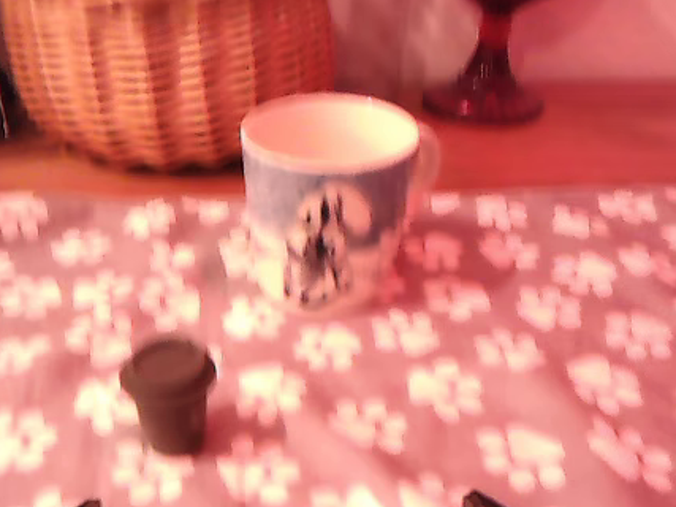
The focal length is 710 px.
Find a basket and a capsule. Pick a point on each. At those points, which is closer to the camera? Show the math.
Basket: at (157, 60), depth ~ 42.3 cm
Capsule: at (168, 392), depth ~ 25.6 cm
Depths: 25.6 < 42.3
Answer: capsule
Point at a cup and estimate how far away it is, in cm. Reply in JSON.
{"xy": [333, 195], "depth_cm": 31.2}
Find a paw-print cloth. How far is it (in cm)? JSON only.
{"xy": [404, 498], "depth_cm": 26.6}
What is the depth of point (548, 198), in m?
0.44
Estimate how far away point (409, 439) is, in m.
0.29
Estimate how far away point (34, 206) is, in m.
0.42
